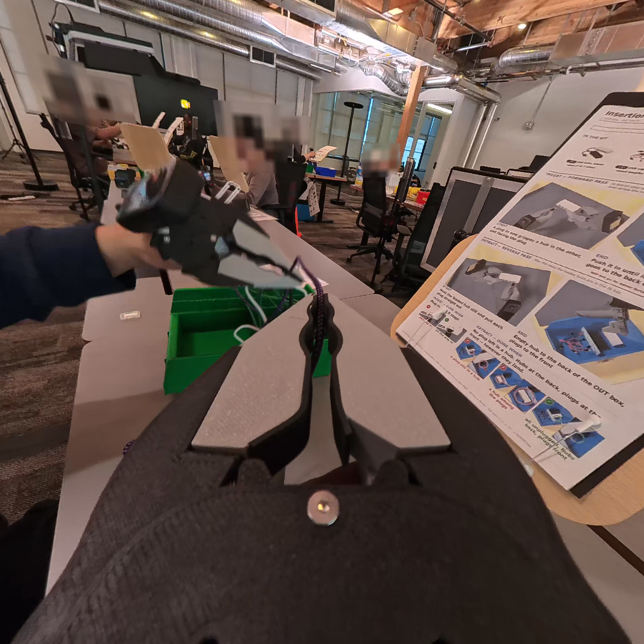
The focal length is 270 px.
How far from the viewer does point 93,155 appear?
298.2 centimetres

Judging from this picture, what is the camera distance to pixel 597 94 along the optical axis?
15.215 feet

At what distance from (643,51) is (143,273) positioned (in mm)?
5950

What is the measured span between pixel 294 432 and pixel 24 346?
6.971 feet

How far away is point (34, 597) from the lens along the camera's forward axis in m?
0.34

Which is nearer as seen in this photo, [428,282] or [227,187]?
[428,282]

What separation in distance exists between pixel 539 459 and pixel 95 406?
0.59m

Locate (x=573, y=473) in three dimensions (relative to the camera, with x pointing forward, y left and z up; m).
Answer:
(0.270, -0.251, -0.151)

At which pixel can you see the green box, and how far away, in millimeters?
[205,334], 584 millimeters

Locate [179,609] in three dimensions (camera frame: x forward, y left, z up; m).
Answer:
(0.039, 0.020, -0.041)

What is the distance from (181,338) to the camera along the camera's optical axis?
53.6 cm

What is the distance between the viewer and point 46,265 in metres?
0.30

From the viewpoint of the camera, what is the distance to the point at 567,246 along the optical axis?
34.0 centimetres

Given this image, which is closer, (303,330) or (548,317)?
(303,330)

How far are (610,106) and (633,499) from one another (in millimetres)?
495

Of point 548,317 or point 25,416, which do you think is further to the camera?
point 25,416

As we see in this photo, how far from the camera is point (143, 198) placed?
0.651ft

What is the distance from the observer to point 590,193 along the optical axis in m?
0.35
